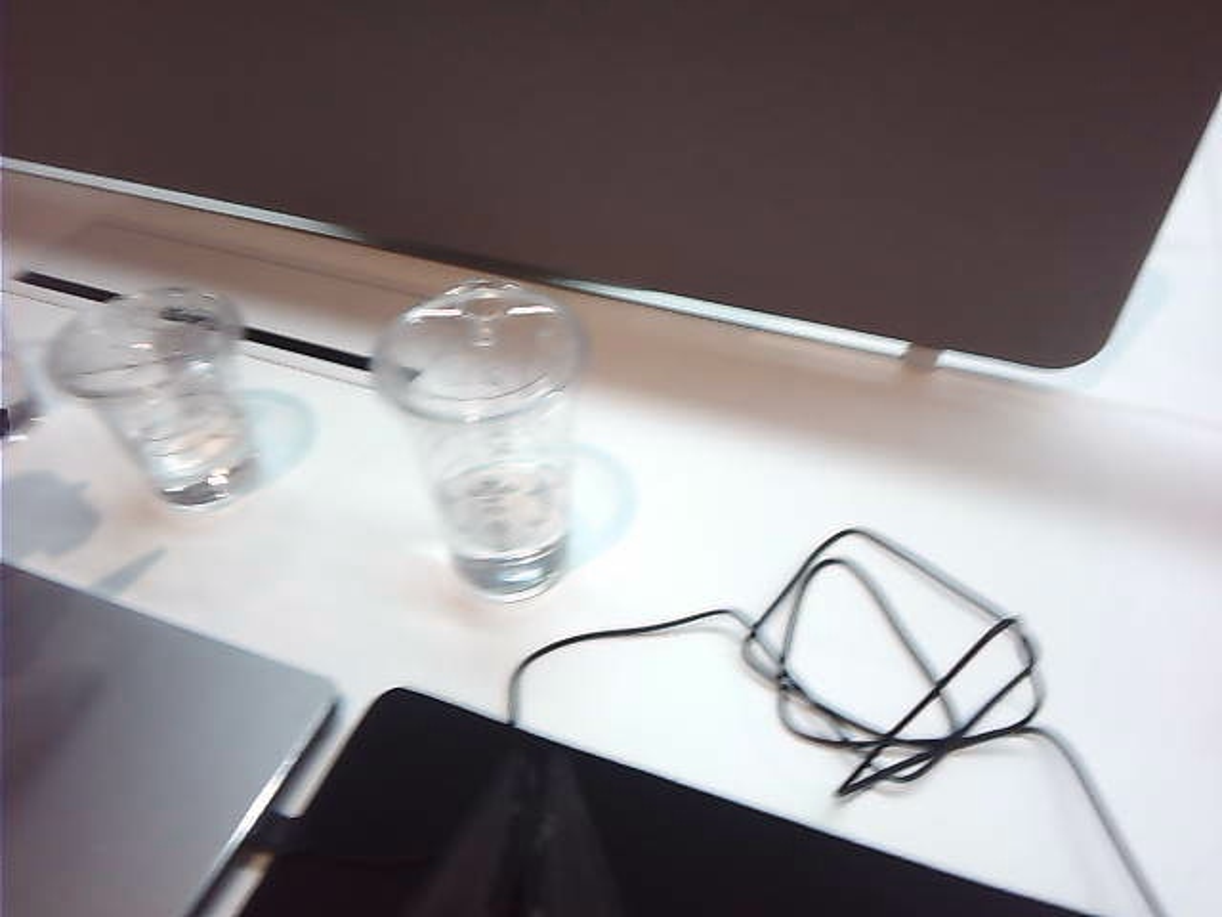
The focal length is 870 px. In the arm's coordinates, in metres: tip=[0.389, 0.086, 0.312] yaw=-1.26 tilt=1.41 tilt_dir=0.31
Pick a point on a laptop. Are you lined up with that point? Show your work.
Laptop: pixel (134, 726)
Spot straight below the gripper: below the image
Gap right in the image ≈ -0.212 m
Gap up in the image ≈ 0.165 m
Image right, in the arm's axes = (cos(yaw), sin(yaw)) = (cos(-1.26), sin(-1.26)) = (0.306, -0.952)
Image up, in the arm's axes = (-sin(yaw), cos(yaw)) = (0.952, 0.306)
Move = gap right × image right + gap up × image up = -0.212 × (0.306, -0.952) + 0.165 × (0.952, 0.306) = (0.092, 0.252) m
Target = tip + move = (0.389, 0.086) + (0.092, 0.252) = (0.481, 0.338) m
Length of the move = √(0.092² + 0.252²) = 0.268 m
Lined up (within 0.02 m)? 0.268 ≥ 0.02, so no
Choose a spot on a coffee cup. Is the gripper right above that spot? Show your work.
Coffee cup: pixel (163, 392)
Spot straight below the gripper: below the image
Gap right in the image ≈ -0.232 m
Gap up in the image ≈ 0.308 m
Image right, in the arm's axes = (cos(yaw), sin(yaw)) = (cos(-1.26), sin(-1.26)) = (0.306, -0.952)
Image up, in the arm's axes = (-sin(yaw), cos(yaw)) = (0.952, 0.306)
Move = gap right × image right + gap up × image up = -0.232 × (0.306, -0.952) + 0.308 × (0.952, 0.306) = (0.222, 0.315) m
Target = tip + move = (0.389, 0.086) + (0.222, 0.315) = (0.611, 0.401) m
Length of the move = √(0.222² + 0.315²) = 0.385 m
Lined up (within 0.02 m)? 0.385 ≥ 0.02, so no
